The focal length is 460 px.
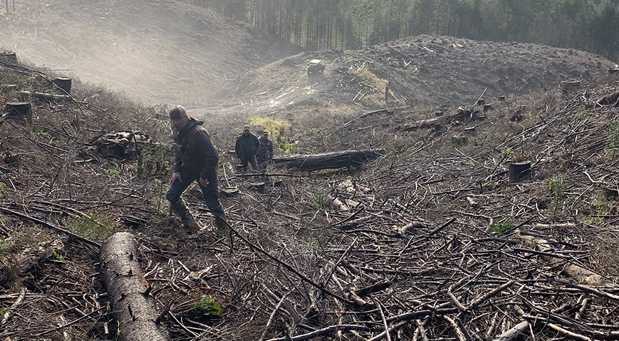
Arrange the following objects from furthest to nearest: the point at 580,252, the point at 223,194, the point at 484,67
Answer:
1. the point at 484,67
2. the point at 223,194
3. the point at 580,252

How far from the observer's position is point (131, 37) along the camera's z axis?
38.9 metres

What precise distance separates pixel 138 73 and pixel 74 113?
80.5 ft

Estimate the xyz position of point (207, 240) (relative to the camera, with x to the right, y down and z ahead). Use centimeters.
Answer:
(-127, 86, 567)

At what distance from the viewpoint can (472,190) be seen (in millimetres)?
8005

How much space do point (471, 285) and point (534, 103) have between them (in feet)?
41.6

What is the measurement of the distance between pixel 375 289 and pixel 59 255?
10.00ft

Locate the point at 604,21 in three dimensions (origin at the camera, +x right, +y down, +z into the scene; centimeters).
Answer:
(3417, -1732, 5478)

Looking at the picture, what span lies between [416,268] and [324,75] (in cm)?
2730

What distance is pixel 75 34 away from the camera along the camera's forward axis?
34.9 meters

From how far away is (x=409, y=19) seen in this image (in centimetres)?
5694

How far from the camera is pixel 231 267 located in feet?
15.4

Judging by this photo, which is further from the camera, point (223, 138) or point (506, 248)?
point (223, 138)

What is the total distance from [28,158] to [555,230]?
760 centimetres

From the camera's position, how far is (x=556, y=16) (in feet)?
189

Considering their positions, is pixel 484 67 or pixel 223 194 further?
pixel 484 67

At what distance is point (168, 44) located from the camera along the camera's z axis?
40.2 meters

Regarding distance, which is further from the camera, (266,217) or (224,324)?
(266,217)

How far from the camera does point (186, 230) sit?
601cm

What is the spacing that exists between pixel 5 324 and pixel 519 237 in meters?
5.19

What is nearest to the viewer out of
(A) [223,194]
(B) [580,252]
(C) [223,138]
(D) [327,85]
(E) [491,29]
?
(B) [580,252]

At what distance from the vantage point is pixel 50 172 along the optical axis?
694cm

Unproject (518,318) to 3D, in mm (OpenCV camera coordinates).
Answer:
(1624, 1149, 3636)
